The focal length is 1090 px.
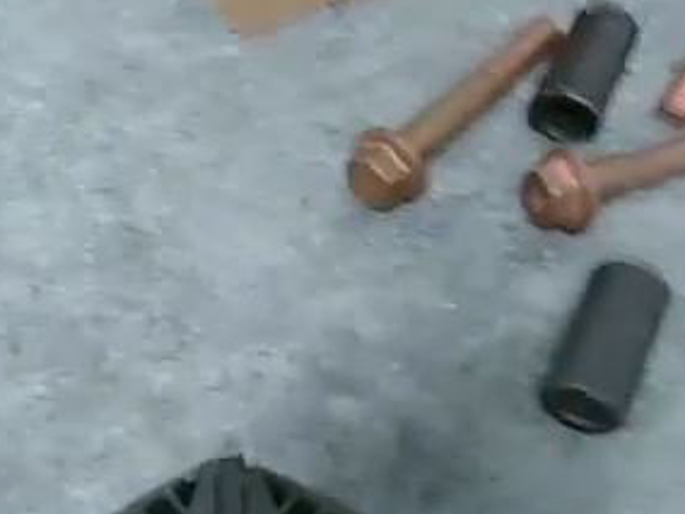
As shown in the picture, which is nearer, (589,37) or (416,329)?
(416,329)

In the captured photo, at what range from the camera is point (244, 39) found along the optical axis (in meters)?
0.284

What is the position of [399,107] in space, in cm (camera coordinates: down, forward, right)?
(-3.7, 27.2, 1.4)

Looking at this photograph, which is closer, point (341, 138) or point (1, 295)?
point (1, 295)

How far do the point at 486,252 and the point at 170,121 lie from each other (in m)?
0.084

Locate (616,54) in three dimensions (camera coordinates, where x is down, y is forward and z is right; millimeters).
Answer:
(-48, 265, 65)

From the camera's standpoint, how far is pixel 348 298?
240 mm

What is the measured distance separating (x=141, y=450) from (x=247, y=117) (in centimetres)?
9.1

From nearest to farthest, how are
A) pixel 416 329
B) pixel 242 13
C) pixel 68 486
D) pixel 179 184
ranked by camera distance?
pixel 68 486 → pixel 416 329 → pixel 179 184 → pixel 242 13

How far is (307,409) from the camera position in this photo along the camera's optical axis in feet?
0.739

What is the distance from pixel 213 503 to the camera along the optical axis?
0.116 meters

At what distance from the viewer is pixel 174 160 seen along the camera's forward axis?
261 mm

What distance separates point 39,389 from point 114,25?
107mm

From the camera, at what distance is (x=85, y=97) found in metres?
0.272

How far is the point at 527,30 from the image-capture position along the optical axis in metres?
0.276

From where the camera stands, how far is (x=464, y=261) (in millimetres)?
246

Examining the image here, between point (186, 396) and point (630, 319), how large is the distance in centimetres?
9.3

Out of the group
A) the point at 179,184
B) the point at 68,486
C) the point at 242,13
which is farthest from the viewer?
the point at 242,13

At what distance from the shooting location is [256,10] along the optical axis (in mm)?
282

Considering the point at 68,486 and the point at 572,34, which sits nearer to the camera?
the point at 68,486

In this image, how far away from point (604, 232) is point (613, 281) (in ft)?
0.086

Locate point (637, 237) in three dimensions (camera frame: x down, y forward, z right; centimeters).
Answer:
(-0.4, 25.1, 6.7)

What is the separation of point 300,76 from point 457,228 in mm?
60
